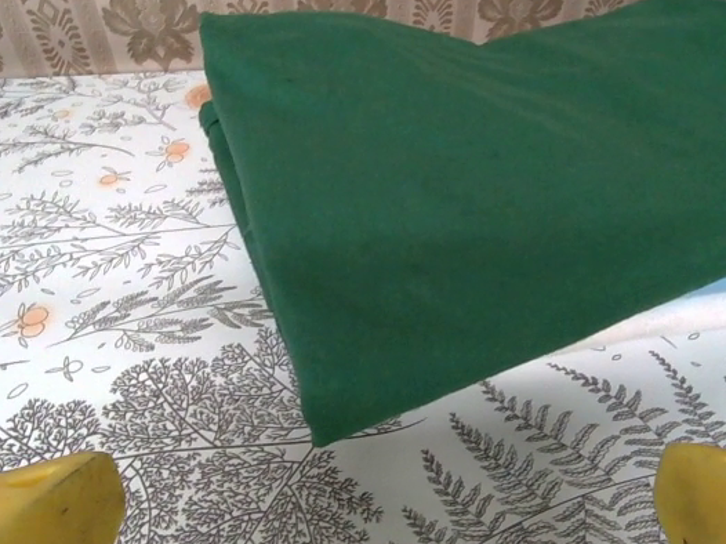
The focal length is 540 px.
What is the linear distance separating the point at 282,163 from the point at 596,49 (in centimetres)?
18.4

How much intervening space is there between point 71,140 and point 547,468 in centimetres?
31.6

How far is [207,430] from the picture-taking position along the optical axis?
0.193 m

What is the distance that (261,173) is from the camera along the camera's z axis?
202 millimetres

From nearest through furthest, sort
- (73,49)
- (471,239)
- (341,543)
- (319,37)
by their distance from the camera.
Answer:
1. (341,543)
2. (471,239)
3. (319,37)
4. (73,49)

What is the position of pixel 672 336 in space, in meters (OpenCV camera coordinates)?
(0.129, 0.027, 0.219)

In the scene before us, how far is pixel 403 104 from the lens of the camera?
237 mm

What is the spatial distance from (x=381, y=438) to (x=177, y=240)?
142mm

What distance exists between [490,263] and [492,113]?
83 mm

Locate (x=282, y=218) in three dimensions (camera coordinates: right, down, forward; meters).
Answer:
(-0.028, -0.018, 0.186)

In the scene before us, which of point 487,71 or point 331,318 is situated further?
point 487,71

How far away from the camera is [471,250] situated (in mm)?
188

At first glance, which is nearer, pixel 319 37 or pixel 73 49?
pixel 319 37

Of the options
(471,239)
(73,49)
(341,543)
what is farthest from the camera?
(73,49)

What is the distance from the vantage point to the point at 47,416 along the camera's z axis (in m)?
0.197

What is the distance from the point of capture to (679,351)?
21.4 centimetres

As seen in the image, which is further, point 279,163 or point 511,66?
point 511,66

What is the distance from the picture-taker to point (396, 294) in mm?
178

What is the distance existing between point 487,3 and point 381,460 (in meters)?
0.371

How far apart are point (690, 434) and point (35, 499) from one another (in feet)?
0.658

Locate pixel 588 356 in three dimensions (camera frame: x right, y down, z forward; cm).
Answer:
(9.1, 3.4, 21.3)

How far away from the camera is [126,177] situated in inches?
11.85

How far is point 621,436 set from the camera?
0.188m
